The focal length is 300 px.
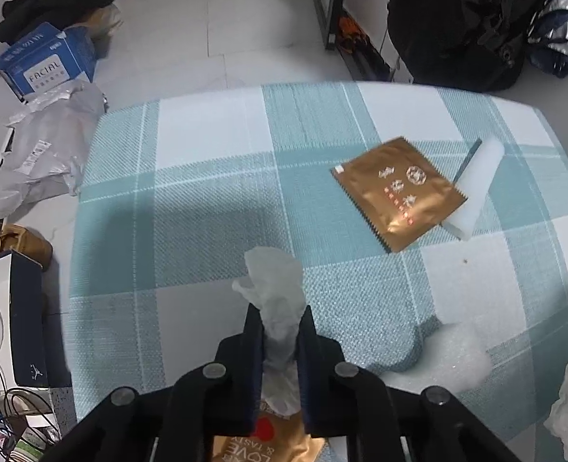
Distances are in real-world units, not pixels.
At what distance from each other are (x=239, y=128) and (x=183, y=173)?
4.4 centimetres

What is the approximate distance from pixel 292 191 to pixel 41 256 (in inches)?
26.35

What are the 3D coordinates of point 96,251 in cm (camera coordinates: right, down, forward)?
(-10.5, 1.1, 14.2)

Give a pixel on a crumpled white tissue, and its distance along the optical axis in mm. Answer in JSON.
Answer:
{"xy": [276, 294], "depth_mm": 108}

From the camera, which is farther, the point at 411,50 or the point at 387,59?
the point at 387,59

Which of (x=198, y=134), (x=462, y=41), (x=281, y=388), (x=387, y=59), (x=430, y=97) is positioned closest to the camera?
(x=281, y=388)

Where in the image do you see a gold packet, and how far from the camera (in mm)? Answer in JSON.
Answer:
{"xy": [266, 455], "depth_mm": 107}

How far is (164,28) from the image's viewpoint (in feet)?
3.034

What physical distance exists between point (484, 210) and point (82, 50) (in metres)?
1.166

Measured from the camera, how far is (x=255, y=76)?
781 millimetres

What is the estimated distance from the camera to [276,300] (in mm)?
108

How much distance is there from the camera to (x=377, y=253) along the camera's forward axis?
5.88 inches

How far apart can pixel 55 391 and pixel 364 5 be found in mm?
1265

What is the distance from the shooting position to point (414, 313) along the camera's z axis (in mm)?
138

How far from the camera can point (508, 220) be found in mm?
161

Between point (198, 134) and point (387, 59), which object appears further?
point (387, 59)

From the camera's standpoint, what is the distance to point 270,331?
10.5 cm

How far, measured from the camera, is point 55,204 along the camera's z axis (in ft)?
1.974

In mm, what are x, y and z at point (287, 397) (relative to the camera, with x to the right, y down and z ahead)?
(2, 69, 110)
